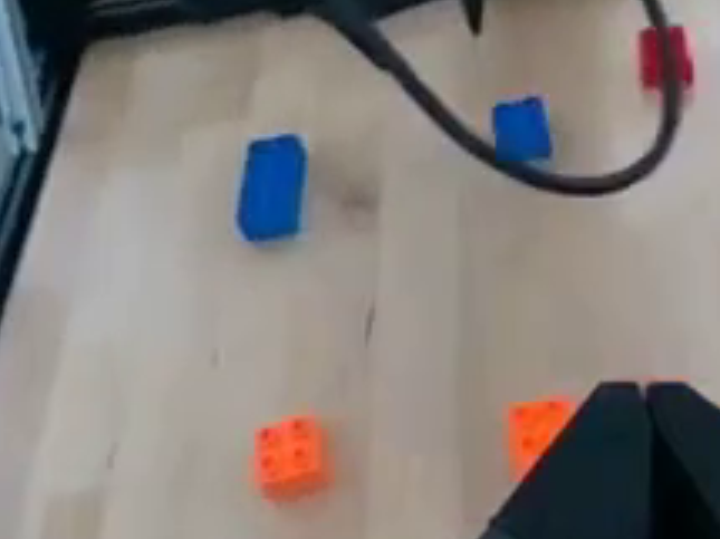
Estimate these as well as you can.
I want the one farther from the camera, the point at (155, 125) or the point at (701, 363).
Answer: point at (155, 125)
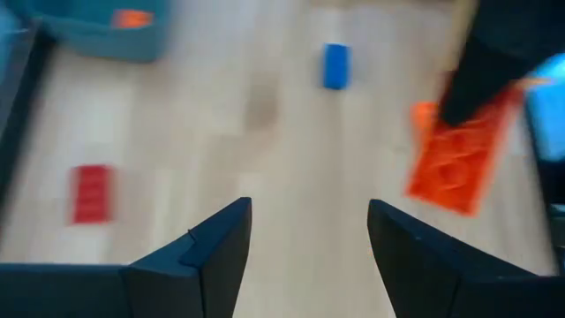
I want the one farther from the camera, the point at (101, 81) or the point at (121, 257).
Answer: point at (101, 81)
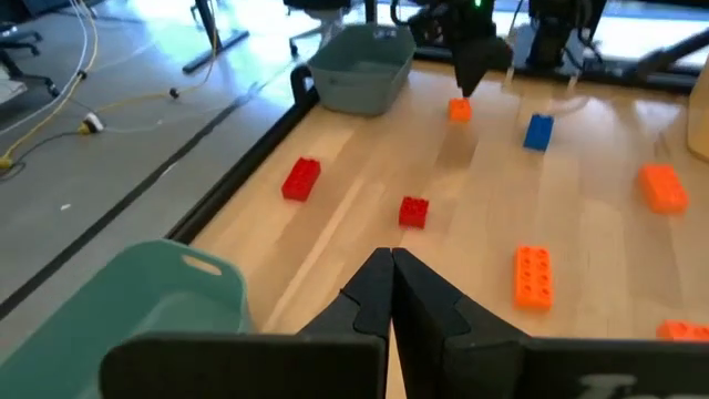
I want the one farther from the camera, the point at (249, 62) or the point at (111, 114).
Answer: point at (249, 62)
